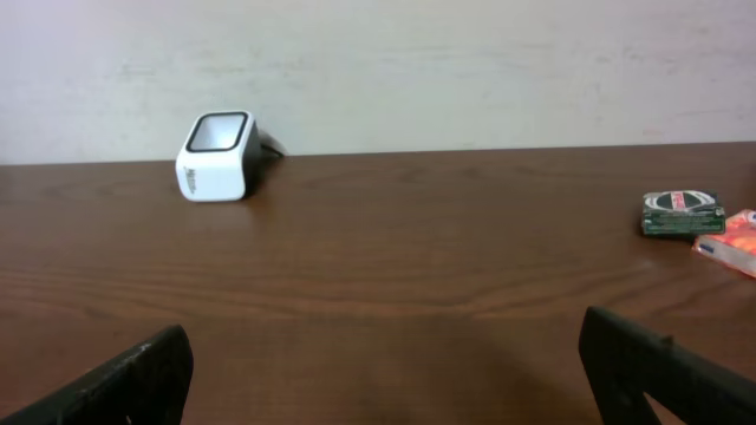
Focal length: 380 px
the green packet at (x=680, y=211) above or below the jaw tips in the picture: above
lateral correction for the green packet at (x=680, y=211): right
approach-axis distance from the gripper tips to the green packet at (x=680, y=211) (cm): 26.4
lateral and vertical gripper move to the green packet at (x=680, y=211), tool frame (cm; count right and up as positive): 29.4, -8.2
